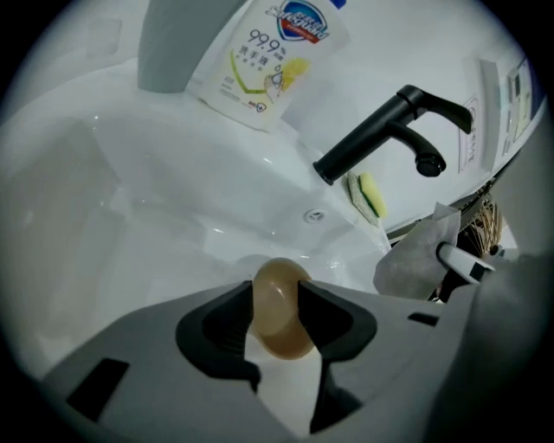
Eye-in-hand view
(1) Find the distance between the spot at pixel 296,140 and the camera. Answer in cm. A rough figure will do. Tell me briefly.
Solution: Roughly 18 cm from the viewpoint.
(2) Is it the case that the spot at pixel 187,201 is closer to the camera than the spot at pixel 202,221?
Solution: Yes.
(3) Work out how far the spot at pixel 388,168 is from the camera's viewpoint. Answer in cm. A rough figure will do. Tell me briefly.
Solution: Somewhere near 25 cm.
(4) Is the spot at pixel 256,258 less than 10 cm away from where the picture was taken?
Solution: No.
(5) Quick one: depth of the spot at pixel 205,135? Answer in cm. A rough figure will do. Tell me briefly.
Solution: Somewhere near 9 cm.
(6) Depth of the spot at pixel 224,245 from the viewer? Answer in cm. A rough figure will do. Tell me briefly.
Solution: 17 cm.
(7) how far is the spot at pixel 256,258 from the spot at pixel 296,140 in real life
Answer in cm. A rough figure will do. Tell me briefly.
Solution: Close to 19 cm.
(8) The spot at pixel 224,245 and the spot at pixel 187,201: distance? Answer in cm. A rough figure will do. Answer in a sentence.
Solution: I'd say 7 cm.
